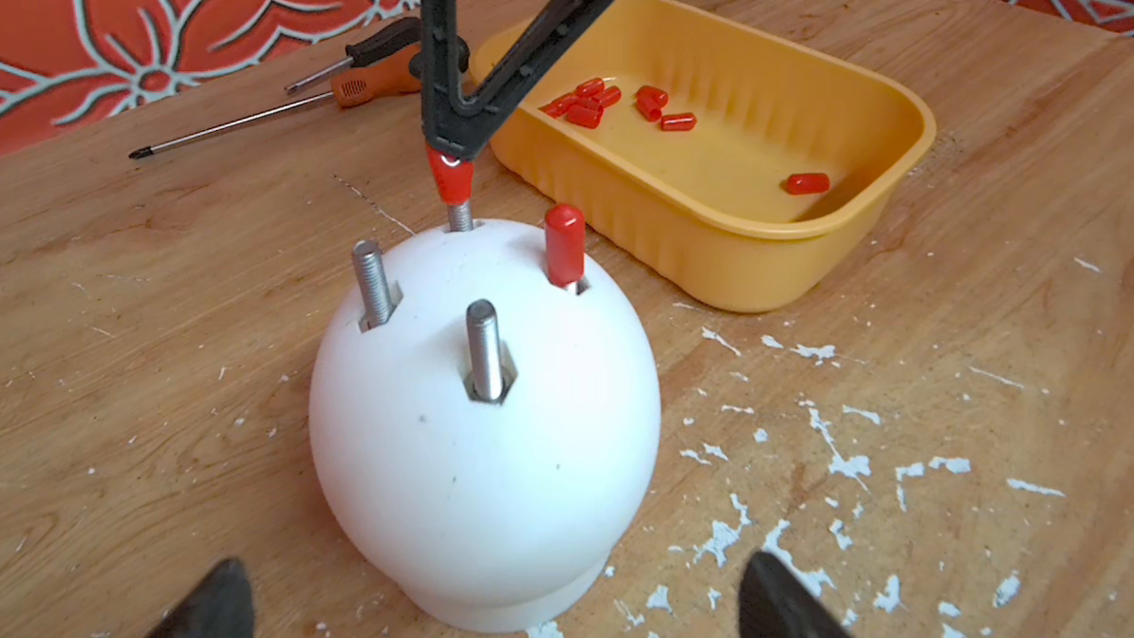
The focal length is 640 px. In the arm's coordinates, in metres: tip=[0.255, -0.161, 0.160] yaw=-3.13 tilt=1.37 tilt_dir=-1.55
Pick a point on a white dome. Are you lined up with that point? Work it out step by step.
White dome: pixel (482, 424)
Where the gripper would land if it went straight down: below the image
Error right in the image ≈ -0.005 m
Error up in the image ≈ 0.061 m
Image right, in the arm's axes = (cos(yaw), sin(yaw)) = (cos(-3.13), sin(-3.13)) = (-1.000, -0.012)
Image up, in the arm's axes = (-sin(yaw), cos(yaw)) = (0.012, -1.000)
Move = error right × image right + error up × image up = -0.005 × (-1.000, -0.012) + 0.061 × (0.012, -1.000) = (0.006, -0.061) m
Goal = tip + move = (0.255, -0.161) + (0.006, -0.061) = (0.261, -0.222) m
Distance to move = √(0.006² + (-0.061)²) = 0.061 m
Lined up (within 0.02 m)? 0.061 ≥ 0.02, so no
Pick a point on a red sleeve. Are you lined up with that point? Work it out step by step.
Red sleeve: pixel (563, 246)
Where the gripper would land if it went straight down: below the image
Error right in the image ≈ 0.020 m
Error up in the image ≈ 0.103 m
Image right, in the arm's axes = (cos(yaw), sin(yaw)) = (cos(-3.13), sin(-3.13)) = (-1.000, -0.012)
Image up, in the arm's axes = (-sin(yaw), cos(yaw)) = (0.012, -1.000)
Move = error right × image right + error up × image up = 0.020 × (-1.000, -0.012) + 0.103 × (0.012, -1.000) = (-0.019, -0.103) m
Goal = tip + move = (0.255, -0.161) + (-0.019, -0.103) = (0.236, -0.264) m
Distance to move = √((-0.019)² + (-0.103)²) = 0.105 m
Lined up (within 0.02 m)? 0.105 ≥ 0.02, so no
